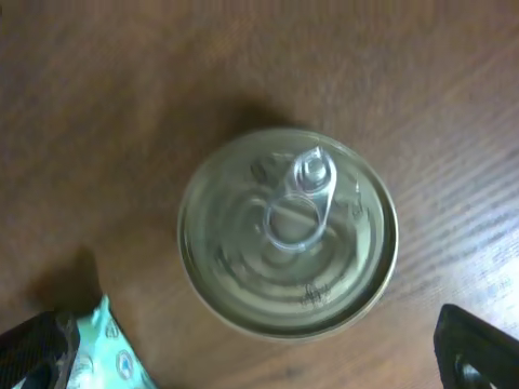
In this image, the can sits on the gripper's right.
The camera is separated from the can by 5 inches.
